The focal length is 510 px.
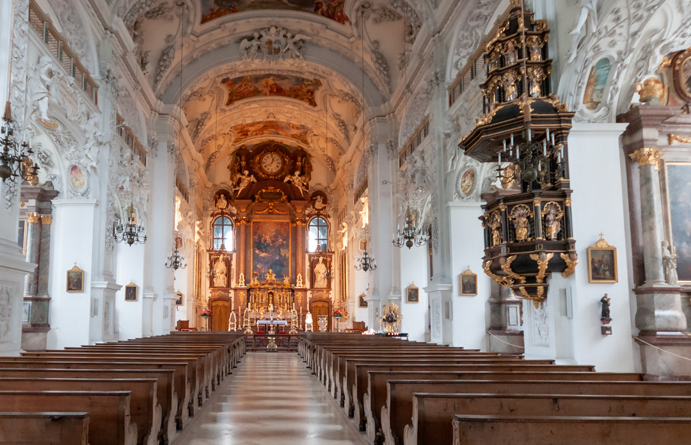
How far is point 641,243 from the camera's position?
8.26 metres

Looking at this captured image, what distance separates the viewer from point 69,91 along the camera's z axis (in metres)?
9.84

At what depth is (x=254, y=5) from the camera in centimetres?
1659

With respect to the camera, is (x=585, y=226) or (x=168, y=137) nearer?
(x=585, y=226)

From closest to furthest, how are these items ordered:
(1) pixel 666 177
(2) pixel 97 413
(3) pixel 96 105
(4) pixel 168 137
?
(2) pixel 97 413 → (1) pixel 666 177 → (3) pixel 96 105 → (4) pixel 168 137

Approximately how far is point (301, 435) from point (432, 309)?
7.26 metres

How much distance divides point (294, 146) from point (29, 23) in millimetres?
20943

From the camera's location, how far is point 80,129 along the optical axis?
10.7 meters

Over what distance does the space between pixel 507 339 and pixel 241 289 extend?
18.9m

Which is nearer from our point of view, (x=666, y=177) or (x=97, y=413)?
(x=97, y=413)

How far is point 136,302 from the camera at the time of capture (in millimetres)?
13616

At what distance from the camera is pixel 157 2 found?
45.0 ft

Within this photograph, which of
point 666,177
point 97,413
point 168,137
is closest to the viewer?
point 97,413

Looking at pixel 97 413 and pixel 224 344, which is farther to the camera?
pixel 224 344

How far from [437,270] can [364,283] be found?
31.6 feet

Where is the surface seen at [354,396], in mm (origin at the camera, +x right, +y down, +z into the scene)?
(81, 1938, 5632)

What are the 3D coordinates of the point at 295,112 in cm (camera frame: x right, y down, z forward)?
(-240, -493, 2378)

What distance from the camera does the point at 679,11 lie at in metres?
7.75

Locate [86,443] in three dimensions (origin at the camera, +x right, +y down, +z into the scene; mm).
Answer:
(-1281, 1092, 2305)

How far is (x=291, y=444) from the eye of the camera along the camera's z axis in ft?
15.4

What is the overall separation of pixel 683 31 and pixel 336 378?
680 centimetres

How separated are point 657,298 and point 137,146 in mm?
13170

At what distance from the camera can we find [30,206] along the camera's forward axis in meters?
10.7
